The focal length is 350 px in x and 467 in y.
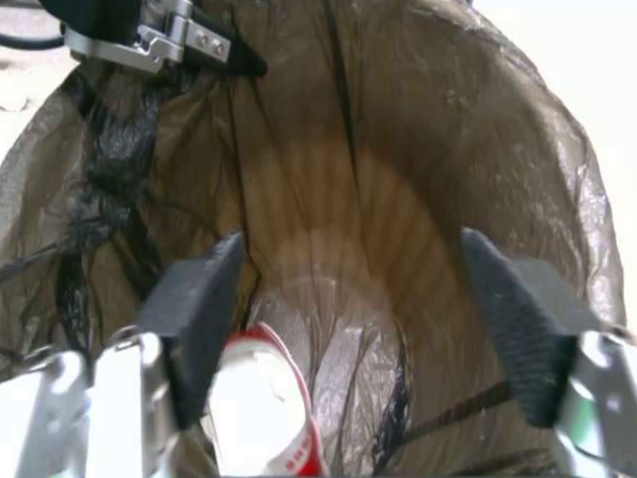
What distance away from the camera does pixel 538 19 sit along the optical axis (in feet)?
2.441

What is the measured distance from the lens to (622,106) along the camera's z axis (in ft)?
2.112

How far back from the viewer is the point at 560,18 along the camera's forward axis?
70.7cm

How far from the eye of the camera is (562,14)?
70.4cm

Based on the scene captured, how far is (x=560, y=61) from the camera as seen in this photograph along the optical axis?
2.364 ft

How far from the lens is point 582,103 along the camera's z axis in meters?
0.699

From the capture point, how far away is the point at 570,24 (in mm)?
693

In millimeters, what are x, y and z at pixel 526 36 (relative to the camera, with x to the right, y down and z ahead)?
(460, -337, 771)

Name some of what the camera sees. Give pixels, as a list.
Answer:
- trash bin (408, 130)
- red-and-white paper cup (266, 406)

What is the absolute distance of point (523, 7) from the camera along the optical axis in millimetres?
767

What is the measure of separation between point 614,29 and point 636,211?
0.257 meters

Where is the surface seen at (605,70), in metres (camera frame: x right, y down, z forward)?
(0.544, -0.239, 0.656)
